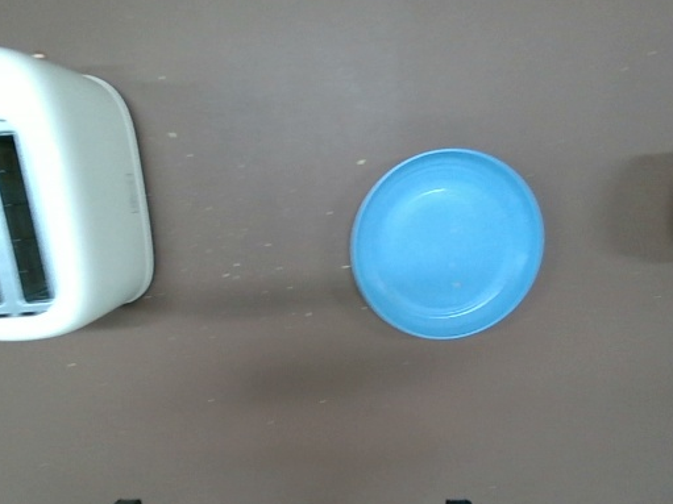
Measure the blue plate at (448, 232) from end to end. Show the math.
Real size ≈ 20.0 cm
Edges: (378, 313), (517, 174)
Size in the image = √((517 - 378)² + (313 - 174)²) = 197 px
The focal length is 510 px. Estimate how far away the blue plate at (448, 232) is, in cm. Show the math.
Distance = focal length × real size / size in the image = 510 × 20.0 / 197 = 51.8 cm
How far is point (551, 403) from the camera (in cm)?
60.4
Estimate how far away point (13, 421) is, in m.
0.610
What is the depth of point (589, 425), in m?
0.612
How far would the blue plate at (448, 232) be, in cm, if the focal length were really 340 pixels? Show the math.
Distance = focal length × real size / size in the image = 340 × 20.0 / 197 = 34.5 cm
